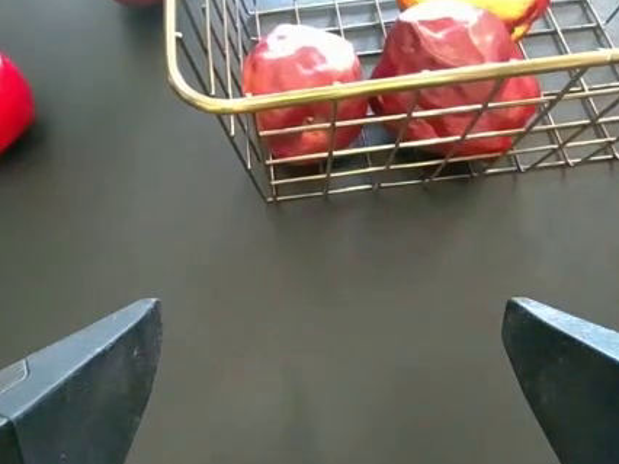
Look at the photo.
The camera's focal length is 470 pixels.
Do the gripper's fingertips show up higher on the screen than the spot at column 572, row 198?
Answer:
No.
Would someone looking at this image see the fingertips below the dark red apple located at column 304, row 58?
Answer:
Yes.
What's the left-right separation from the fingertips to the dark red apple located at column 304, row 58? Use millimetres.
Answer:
Left by 10 millimetres.
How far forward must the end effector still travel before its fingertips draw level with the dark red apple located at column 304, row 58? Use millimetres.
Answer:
About 156 millimetres.
